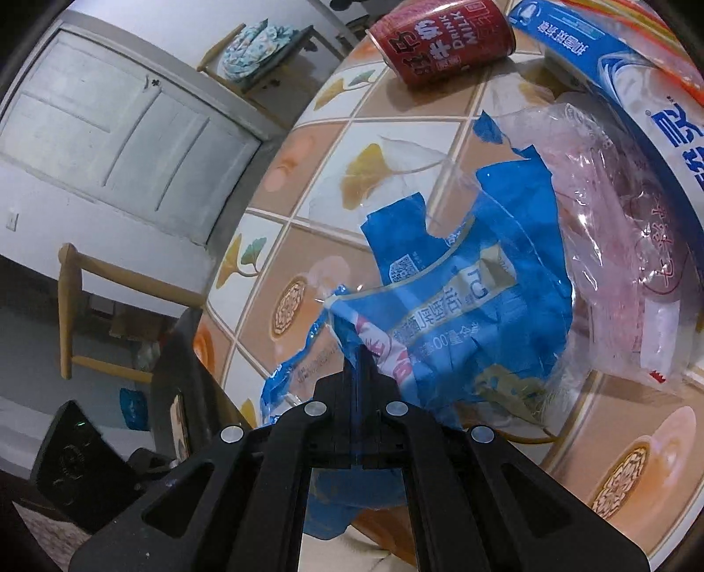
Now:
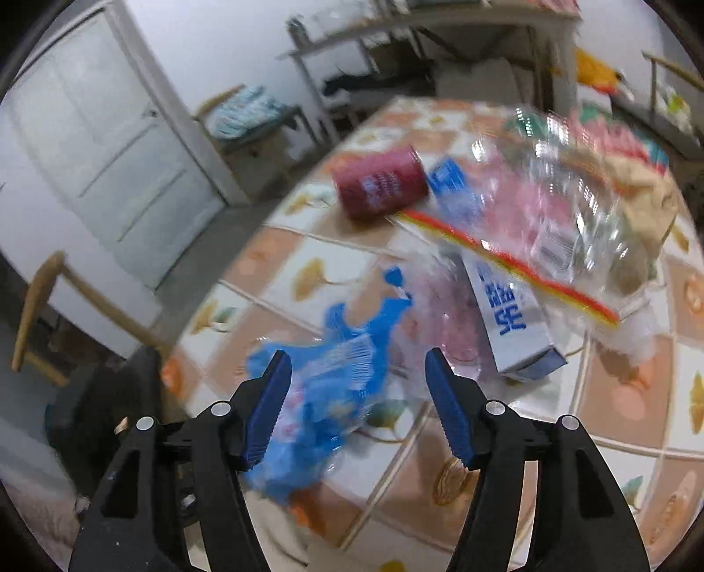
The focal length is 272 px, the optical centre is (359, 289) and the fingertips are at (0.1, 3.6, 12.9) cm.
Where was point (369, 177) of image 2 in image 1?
[425, 21]
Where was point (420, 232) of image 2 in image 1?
[516, 88]
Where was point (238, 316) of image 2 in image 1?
[269, 249]
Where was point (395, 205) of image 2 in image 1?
[469, 61]
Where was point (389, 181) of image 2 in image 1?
[456, 25]
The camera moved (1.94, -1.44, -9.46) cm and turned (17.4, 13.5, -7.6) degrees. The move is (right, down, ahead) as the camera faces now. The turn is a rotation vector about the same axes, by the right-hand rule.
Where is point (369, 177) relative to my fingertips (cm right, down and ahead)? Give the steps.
Match in image 1: (425, 21)
Lens distortion: too large to triangulate
Depth ≈ 25.5 cm
Right of the camera ≈ 1.0 cm
Down from the camera ≈ -11.1 cm
Offset = (right, down, depth) - fingertips = (1.0, -11.1, 25.5) - (0.1, 3.6, 12.9) = (0.9, -14.7, 12.6) cm
If I closed now, would that point be between the fingertips? no
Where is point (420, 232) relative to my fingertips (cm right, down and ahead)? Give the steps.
Match in image 1: (516, 88)
Lens distortion: too large to triangulate
Depth ≈ 26.6 cm
Right of the camera ≈ 6.2 cm
Down from the camera ≈ -5.8 cm
Offset = (right, down, depth) - fingertips = (6.2, -5.8, 26.6) - (0.1, 3.6, 12.9) = (6.1, -9.4, 13.7) cm
If I closed now, would that point be between the fingertips? no
